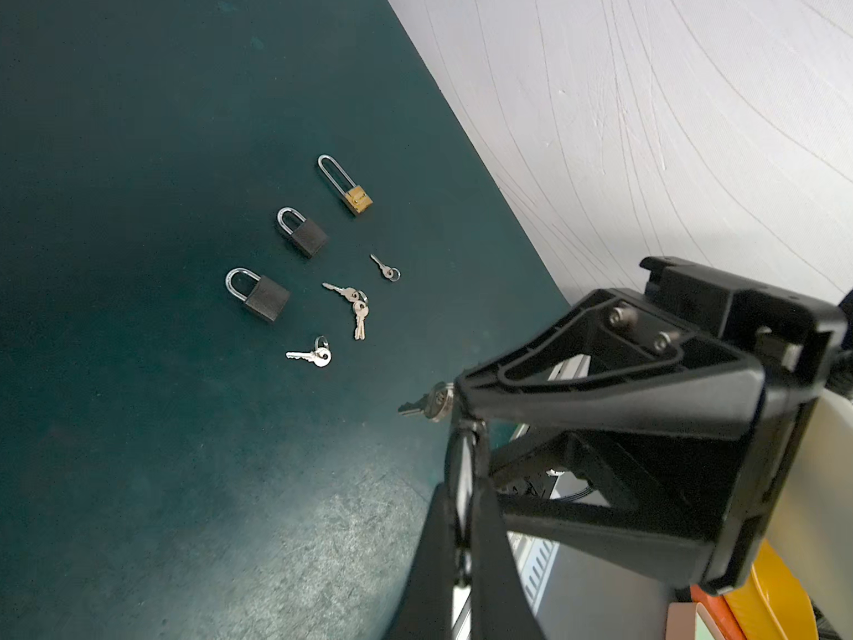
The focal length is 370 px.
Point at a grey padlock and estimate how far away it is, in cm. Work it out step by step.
Position in the image: (268, 297)
Edges: (227, 275), (282, 308)
Apparent size = √((282 − 227)² + (308 − 275)²) = 64 px
True size ≈ 5.4 cm
Depth = focal length × true size ÷ apparent size = 370 × 5.4 ÷ 64 = 31.2 cm
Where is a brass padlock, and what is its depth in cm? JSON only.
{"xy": [357, 200], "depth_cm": 43.3}
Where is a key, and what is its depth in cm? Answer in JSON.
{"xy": [360, 306], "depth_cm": 40.1}
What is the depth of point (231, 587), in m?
0.260
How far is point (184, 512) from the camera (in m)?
0.257
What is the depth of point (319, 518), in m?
0.310
